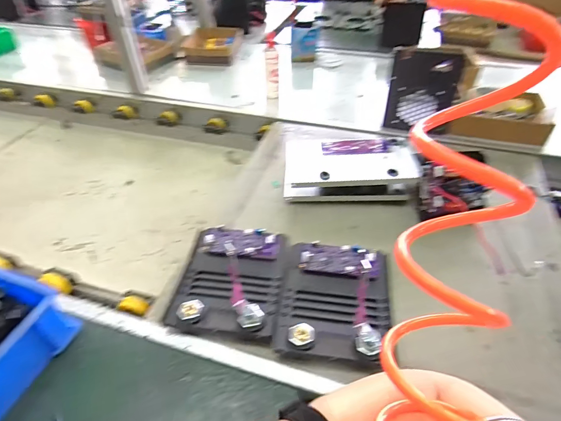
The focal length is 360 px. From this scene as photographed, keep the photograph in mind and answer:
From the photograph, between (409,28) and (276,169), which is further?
(409,28)

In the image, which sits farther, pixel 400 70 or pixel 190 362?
pixel 400 70

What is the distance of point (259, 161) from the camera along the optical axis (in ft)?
2.688

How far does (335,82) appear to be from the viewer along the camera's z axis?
4.205ft

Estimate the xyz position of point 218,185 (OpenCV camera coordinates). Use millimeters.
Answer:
(-140, -55, 806)

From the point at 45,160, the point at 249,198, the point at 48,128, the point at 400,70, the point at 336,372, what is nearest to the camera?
the point at 336,372

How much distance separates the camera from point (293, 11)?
72.68 inches

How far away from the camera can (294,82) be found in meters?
1.361

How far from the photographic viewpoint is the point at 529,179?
0.787m

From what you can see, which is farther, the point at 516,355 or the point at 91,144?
the point at 91,144

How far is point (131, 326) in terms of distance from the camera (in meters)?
0.495

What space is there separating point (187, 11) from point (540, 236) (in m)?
1.807

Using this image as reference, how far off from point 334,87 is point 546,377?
1.074 meters

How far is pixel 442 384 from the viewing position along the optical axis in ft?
0.941

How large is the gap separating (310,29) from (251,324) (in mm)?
1084

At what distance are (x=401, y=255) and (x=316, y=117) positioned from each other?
121.2 cm

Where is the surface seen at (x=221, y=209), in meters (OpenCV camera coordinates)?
(-0.121, -0.003, 0.735)

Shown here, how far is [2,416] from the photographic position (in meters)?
0.408

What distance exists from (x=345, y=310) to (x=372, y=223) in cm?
20.6

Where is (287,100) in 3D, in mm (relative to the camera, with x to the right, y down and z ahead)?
(27, -431, 1405)

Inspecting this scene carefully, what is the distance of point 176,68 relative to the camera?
1.255 meters

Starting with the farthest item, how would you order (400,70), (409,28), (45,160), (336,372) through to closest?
(409,28)
(45,160)
(400,70)
(336,372)

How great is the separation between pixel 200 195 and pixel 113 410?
0.469 metres
